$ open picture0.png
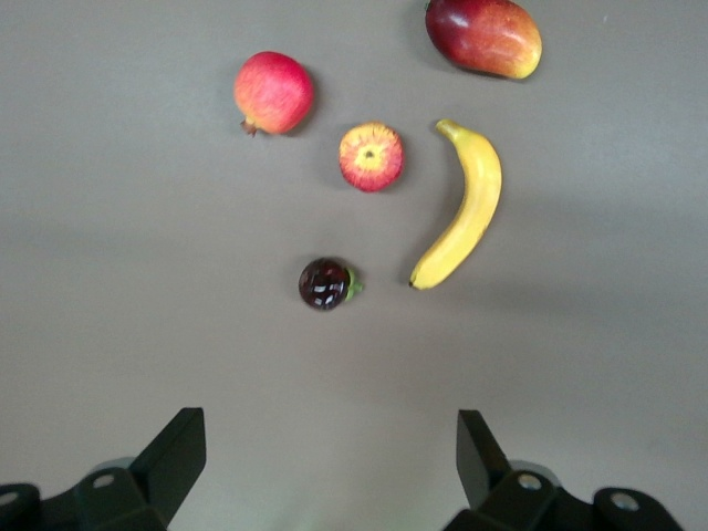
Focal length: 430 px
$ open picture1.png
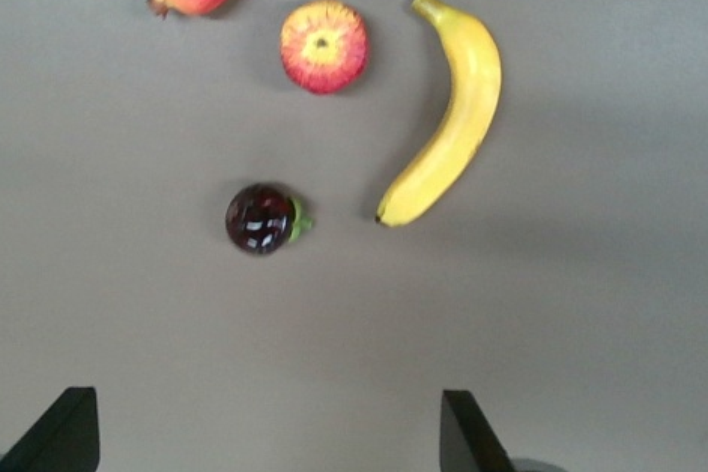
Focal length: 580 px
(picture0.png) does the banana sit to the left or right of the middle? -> Right.
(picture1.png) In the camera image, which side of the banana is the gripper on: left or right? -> Left.
